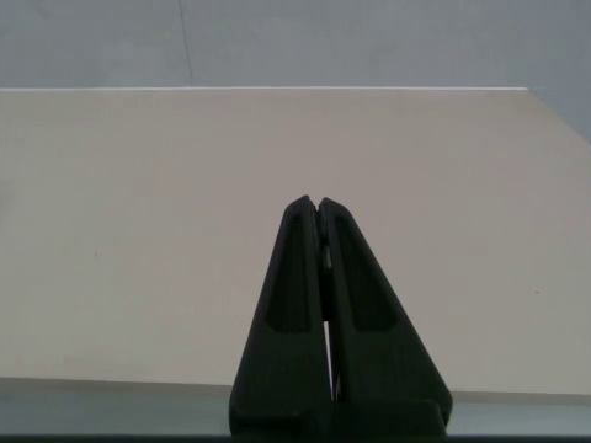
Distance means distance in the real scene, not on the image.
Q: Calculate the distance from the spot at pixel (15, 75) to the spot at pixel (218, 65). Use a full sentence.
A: The distance of the spot at pixel (15, 75) from the spot at pixel (218, 65) is about 15.4 in.
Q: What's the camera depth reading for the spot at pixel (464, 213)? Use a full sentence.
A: The photo places the spot at pixel (464, 213) at a depth of 18.3 in.
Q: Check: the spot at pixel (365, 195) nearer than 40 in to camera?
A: Yes.
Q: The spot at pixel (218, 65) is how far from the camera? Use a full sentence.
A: The distance from the camera to the spot at pixel (218, 65) is 29.1 in.
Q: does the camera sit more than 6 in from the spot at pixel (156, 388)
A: Yes.
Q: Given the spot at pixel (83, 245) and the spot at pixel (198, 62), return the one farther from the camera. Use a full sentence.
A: Depth comparison of the spot at pixel (83, 245) and the spot at pixel (198, 62): the farther is the spot at pixel (198, 62).
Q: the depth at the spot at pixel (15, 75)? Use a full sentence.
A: Relative to the camera, the spot at pixel (15, 75) sits at a depth of 29.5 in.
